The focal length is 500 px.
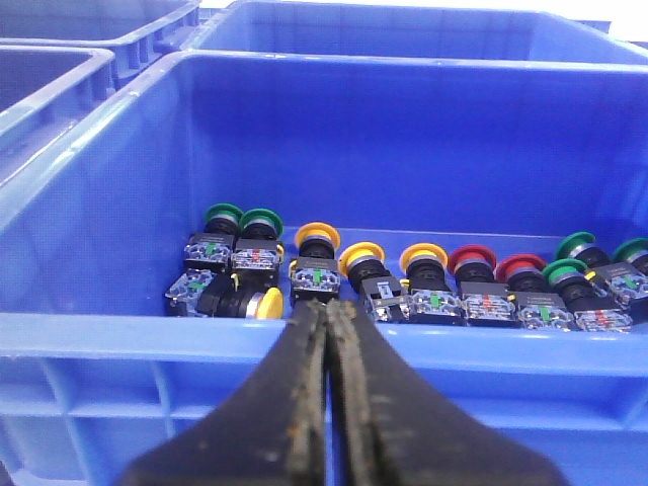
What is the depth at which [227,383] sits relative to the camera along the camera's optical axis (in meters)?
0.156

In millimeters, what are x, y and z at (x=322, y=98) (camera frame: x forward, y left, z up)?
(404, 2, 101)

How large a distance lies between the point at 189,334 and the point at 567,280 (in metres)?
0.315

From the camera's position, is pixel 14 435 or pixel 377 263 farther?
pixel 377 263

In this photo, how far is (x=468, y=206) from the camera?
45.2cm

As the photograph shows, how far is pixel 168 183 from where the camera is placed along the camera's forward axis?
0.356 m

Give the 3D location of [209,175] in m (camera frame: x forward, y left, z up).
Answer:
(0.430, 0.099, 0.041)

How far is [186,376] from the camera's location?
0.506 ft

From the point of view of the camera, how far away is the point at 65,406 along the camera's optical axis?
15.4cm

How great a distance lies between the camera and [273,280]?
377 millimetres

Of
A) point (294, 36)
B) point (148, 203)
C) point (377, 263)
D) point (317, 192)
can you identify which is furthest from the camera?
point (294, 36)

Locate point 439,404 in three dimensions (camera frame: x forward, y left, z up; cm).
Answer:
(7.2, -1.7, -2.6)

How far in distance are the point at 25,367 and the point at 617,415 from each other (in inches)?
7.43

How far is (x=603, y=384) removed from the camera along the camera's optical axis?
0.160 meters

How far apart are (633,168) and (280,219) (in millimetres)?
306

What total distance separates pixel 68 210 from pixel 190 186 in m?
0.190

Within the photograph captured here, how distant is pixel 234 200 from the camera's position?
0.449m

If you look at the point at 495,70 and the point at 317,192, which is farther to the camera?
the point at 317,192

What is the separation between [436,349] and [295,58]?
303 millimetres

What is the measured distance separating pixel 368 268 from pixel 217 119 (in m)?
0.175

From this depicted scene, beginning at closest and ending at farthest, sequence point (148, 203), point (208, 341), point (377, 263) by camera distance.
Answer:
point (208, 341), point (148, 203), point (377, 263)

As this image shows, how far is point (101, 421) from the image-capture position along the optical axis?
0.549ft

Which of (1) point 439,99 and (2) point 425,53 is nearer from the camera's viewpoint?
(1) point 439,99
